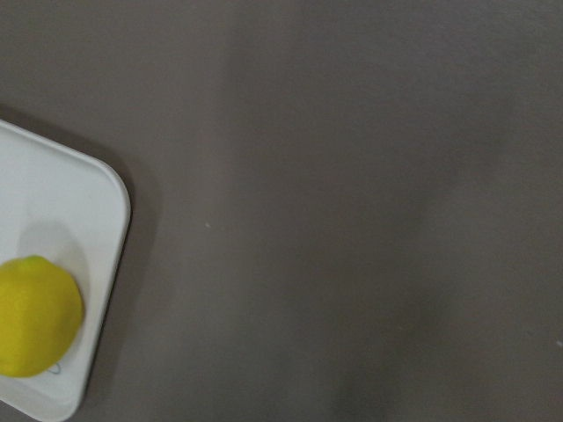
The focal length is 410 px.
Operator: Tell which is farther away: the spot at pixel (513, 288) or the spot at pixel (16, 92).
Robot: Of the spot at pixel (513, 288) and the spot at pixel (16, 92), the more distant from the viewpoint is the spot at pixel (16, 92).
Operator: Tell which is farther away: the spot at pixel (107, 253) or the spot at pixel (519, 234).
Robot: Of the spot at pixel (107, 253) and the spot at pixel (519, 234), the more distant from the viewpoint is the spot at pixel (107, 253).
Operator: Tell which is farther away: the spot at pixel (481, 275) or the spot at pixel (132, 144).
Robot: Of the spot at pixel (481, 275) and the spot at pixel (132, 144), the more distant from the viewpoint is the spot at pixel (132, 144).
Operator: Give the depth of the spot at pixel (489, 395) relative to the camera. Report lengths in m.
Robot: Seen from the camera, the spot at pixel (489, 395) lies at a depth of 0.247 m.
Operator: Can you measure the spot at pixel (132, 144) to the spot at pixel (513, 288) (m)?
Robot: The distance from the spot at pixel (132, 144) to the spot at pixel (513, 288) is 0.255 m.
